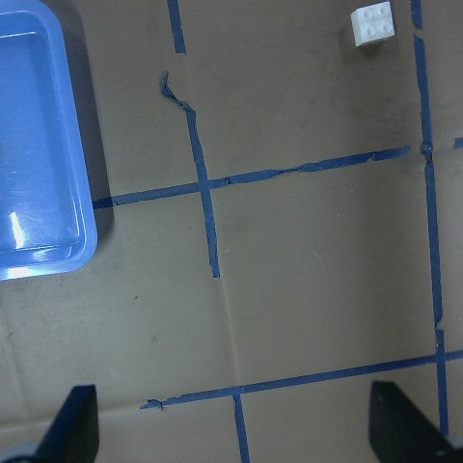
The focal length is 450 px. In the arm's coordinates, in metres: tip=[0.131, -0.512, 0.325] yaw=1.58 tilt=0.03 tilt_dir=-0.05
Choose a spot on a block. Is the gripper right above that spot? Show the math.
Block: at (372, 21)
Where the gripper would land: (210, 247)
Offset right in the picture ≈ 0.158 m
Offset up in the picture ≈ 0.221 m
Picture right, in the arm's axes = (cos(yaw), sin(yaw)) = (cos(1.58), sin(1.58)) = (-0.009, 1.000)
Picture up, in the arm's axes = (-sin(yaw), cos(yaw)) = (-1.000, -0.009)
Move = offset right × picture right + offset up × picture up = 0.158 × (-0.009, 1.000) + 0.221 × (-1.000, -0.009) = (-0.222, 0.156) m
Target = tip + move = (0.131, -0.512) + (-0.222, 0.156) = (-0.091, -0.356) m
Distance to move = √((-0.222)² + 0.156²) = 0.271 m
Lined up (within 0.02 m)? 0.271 ≥ 0.02, so no
